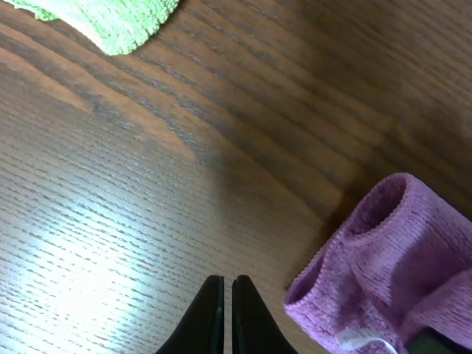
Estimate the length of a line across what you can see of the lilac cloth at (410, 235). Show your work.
Actual size ≈ 7.1 cm
Endpoints: (410, 175), (411, 334)
Apparent size = √((411 - 410)² + (334 - 175)²) = 159 px
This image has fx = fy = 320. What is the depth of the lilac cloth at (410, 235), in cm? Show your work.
Distance from the camera = focal length · actual size / apparent size = 320 · 7.1 / 159 = 14.3 cm
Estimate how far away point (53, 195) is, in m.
0.166
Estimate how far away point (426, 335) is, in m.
0.125
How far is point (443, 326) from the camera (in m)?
0.121
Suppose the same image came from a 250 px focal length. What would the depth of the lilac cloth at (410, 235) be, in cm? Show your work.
Distance from the camera = focal length · actual size / apparent size = 250 · 7.1 / 159 = 11.2 cm
